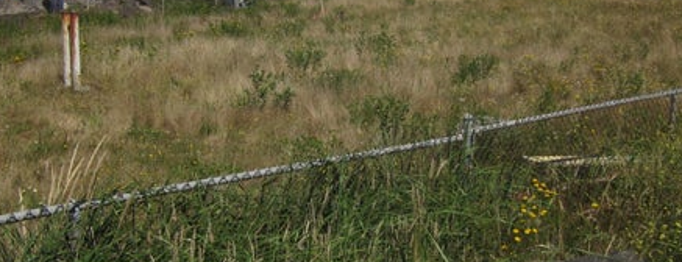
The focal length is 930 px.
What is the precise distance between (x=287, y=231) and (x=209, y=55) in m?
11.3

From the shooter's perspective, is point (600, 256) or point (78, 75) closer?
point (600, 256)

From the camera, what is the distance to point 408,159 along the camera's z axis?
6.63m

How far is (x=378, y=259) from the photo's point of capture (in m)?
4.96

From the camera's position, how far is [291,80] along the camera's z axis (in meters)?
14.1

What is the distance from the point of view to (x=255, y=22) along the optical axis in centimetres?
2202

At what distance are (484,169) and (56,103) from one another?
298 inches

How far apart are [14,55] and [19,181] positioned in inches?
331

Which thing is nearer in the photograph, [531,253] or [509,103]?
[531,253]

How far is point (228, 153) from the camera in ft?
32.5

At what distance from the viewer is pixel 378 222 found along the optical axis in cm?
567

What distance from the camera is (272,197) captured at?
5635 millimetres

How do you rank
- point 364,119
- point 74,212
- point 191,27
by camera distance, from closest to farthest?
point 74,212
point 364,119
point 191,27

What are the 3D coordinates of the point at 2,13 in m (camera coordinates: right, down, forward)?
(-7.61, -2.65, 21.11)

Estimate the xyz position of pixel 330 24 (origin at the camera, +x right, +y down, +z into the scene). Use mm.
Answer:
(-252, -2483, 21655)

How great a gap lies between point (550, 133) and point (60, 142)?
5.42 metres

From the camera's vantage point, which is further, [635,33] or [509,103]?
[635,33]

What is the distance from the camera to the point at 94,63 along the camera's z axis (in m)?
15.1

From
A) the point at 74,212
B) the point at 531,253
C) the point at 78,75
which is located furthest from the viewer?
the point at 78,75

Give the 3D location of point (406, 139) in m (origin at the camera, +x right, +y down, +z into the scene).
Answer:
(0.56, 0.07, 7.99)

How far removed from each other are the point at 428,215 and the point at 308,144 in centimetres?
332

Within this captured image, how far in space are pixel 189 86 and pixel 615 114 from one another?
6.50 meters

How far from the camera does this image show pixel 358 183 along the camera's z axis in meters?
6.05
